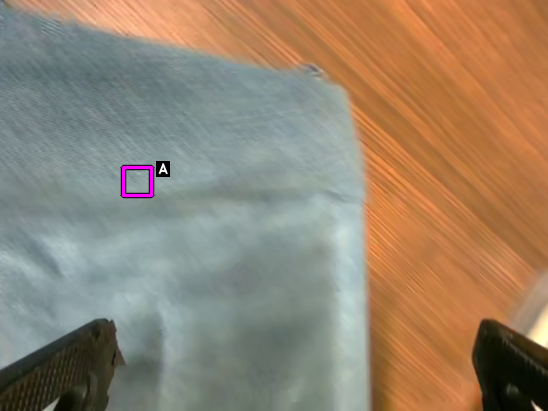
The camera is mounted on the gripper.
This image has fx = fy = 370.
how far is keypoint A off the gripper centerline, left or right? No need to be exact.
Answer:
About 8 centimetres to the left, I think.
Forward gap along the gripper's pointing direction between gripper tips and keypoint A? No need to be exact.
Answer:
10 centimetres from the fingertips.
